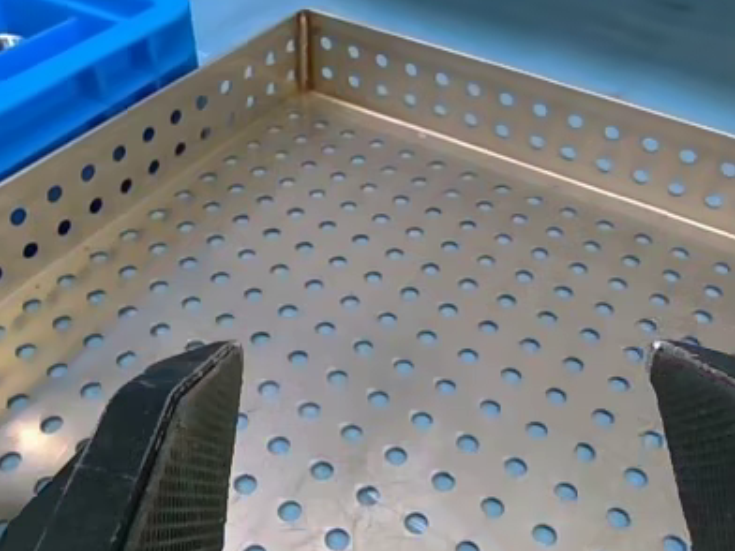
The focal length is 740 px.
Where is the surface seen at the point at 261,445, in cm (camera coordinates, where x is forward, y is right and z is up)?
(20.7, -3.0, -4.8)

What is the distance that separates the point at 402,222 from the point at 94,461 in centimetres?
21.7

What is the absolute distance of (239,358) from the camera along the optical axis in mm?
98

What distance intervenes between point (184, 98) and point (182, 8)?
3.9cm

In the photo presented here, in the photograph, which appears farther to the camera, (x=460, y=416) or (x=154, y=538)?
(x=460, y=416)

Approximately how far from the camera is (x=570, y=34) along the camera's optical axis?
0.383 metres

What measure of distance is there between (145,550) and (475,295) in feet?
0.647

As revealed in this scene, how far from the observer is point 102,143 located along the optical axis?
10.31 inches

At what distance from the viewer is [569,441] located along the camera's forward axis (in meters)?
0.210

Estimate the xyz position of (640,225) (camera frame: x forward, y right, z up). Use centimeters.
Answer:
(28.2, 10.3, 1.9)

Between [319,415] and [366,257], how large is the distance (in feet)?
0.227

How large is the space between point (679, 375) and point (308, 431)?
13.3 centimetres

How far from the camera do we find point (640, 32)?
1.262ft

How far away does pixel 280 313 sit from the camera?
0.805 feet

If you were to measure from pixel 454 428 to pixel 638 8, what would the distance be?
0.980ft

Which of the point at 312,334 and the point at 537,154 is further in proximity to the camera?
the point at 537,154

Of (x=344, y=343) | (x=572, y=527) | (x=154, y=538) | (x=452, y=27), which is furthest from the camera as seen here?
(x=452, y=27)

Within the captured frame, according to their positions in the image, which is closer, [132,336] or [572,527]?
[572,527]

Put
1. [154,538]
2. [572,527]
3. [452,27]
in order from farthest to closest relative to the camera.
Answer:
[452,27], [572,527], [154,538]

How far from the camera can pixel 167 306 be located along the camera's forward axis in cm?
24.5

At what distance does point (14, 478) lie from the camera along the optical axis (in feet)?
0.647

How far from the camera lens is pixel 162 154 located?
0.945 feet

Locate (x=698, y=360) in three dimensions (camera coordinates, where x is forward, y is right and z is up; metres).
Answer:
(0.090, 0.040, -0.010)
